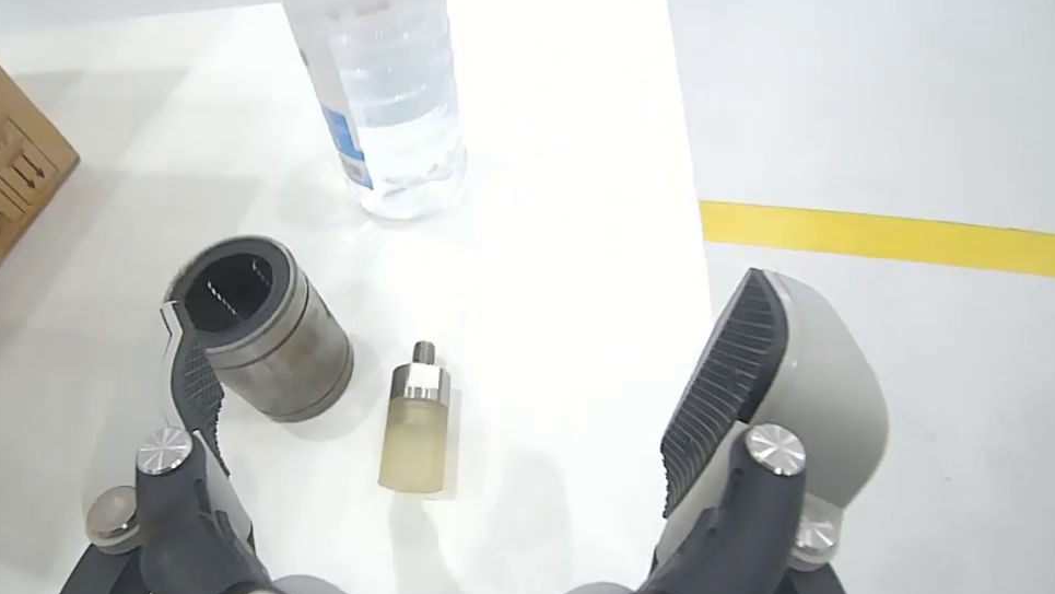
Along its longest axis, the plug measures 0.058 m.
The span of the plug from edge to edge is 0.024 m.
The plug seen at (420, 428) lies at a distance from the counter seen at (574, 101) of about 0.219 m.
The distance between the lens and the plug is 0.207 m.
